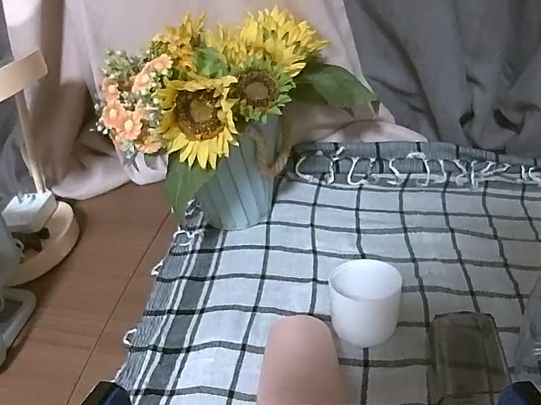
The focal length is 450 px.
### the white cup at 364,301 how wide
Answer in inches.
2.4 inches

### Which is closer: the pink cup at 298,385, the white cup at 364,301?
the pink cup

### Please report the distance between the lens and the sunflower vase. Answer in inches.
21.5 inches

